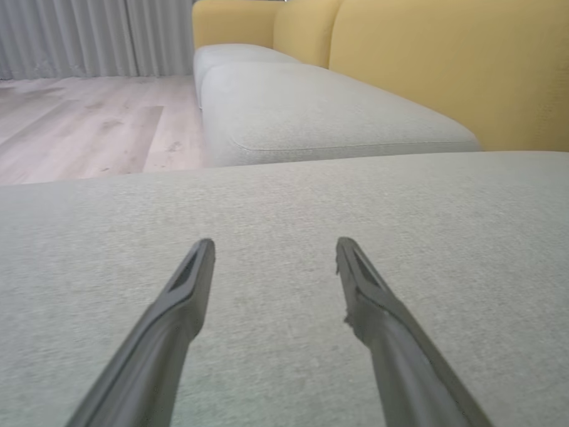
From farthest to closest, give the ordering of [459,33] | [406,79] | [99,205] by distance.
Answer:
[406,79]
[459,33]
[99,205]

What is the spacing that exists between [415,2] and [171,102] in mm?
1776

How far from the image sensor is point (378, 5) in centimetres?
108.0

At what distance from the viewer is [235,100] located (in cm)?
75.3

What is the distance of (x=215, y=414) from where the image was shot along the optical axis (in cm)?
12.4

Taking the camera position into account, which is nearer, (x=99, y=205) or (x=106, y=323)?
(x=106, y=323)

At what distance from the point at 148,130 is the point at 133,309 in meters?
1.677

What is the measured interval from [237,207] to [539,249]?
23.3 centimetres

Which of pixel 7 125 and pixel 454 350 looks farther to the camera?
pixel 7 125

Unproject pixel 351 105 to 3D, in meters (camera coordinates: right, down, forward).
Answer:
(0.147, -0.236, 0.683)

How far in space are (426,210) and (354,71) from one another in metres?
1.168

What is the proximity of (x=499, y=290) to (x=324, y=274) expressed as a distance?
108mm

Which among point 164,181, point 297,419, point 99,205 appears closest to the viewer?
point 297,419

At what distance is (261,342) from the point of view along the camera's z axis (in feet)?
0.501

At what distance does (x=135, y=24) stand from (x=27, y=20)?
0.950m

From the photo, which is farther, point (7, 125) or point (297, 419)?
point (7, 125)

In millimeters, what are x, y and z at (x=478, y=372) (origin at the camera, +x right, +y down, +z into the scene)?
(94, 77, 146)

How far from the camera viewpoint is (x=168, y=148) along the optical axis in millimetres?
1421

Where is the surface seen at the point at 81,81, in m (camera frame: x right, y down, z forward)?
(-1.885, -1.224, 2.768)

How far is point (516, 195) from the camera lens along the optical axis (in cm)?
30.4

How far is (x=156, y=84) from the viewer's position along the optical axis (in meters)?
2.768

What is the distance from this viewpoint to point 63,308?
0.535 feet

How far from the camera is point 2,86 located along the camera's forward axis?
255.4cm
